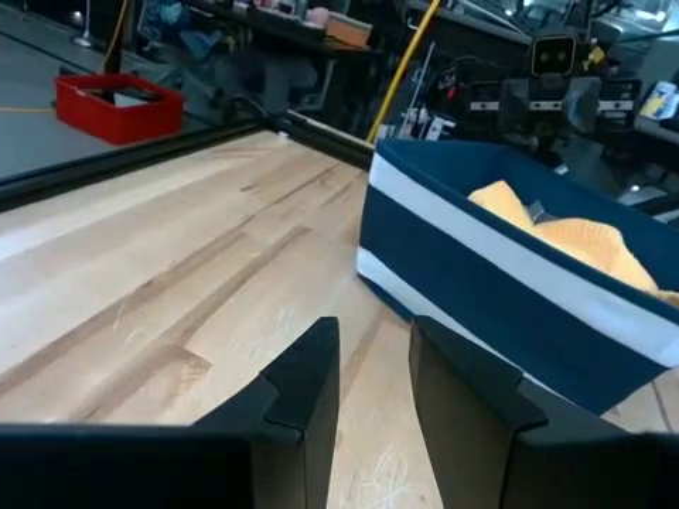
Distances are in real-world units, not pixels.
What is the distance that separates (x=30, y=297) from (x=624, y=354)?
1.292 feet

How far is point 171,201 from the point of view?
465 mm

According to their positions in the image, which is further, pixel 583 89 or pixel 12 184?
pixel 583 89

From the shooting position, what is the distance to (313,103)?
2.477m

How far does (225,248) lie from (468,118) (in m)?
0.351

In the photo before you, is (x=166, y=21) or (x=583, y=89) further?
(x=166, y=21)

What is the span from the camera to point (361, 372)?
0.337 metres

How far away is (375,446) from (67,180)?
368 mm

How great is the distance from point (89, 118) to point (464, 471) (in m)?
2.645

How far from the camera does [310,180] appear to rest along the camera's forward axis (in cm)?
62.7

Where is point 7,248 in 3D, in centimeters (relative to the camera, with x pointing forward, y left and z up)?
(33.1, 25.0, 0.5)

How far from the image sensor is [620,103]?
1.698 feet

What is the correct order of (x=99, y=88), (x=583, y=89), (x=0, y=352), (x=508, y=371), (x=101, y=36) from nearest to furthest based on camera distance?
(x=508, y=371)
(x=0, y=352)
(x=583, y=89)
(x=99, y=88)
(x=101, y=36)

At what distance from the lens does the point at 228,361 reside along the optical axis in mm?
307

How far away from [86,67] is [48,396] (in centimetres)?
348.2

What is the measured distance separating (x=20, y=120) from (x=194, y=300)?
8.050 feet

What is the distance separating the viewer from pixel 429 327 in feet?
0.321

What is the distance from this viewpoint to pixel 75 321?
0.964 ft

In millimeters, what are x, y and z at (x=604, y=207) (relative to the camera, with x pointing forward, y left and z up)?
(548, -311, 56)

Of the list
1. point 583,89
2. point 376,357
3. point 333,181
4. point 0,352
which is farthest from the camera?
point 333,181

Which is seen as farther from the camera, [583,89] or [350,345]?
[583,89]

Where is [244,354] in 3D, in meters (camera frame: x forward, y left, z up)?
(0.317, 0.067, -0.070)

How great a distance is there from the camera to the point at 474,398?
0.068 meters
